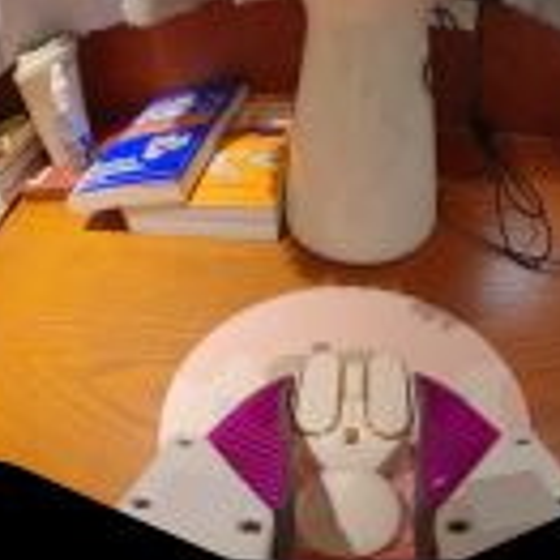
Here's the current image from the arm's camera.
**What's the distance to the spot at [262, 168] from the camera position?**
318 mm.

**What's the distance to the spot at [117, 96] from the camera position?**
457 mm.

**What's the distance to the spot at [378, 237] from the camera position?**
267 mm.

**What's the distance to the spot at [194, 83] from the camera position?**
430 mm.

**What's the distance to the spot at [450, 275] from the camera position?**
271 mm.

**What's the distance to the spot at [438, 284] from the camera position?**
267 mm.

**How far from the spot at [194, 83] is the spot at [450, 275]?**
388 mm.

**I'd like the distance from the camera to the spot at [369, 203].**
250 mm.

